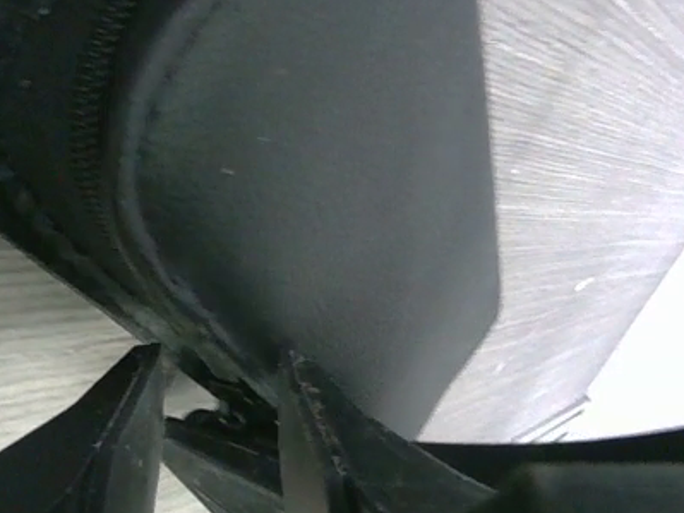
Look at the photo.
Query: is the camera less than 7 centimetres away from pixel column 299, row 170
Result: No.
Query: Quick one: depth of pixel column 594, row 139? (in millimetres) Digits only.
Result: 349
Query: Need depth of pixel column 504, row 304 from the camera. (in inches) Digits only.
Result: 15.3
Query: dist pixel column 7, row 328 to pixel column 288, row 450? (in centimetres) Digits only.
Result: 6.5
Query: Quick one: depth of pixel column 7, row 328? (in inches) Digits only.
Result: 5.4
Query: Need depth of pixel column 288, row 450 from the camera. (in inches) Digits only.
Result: 4.3
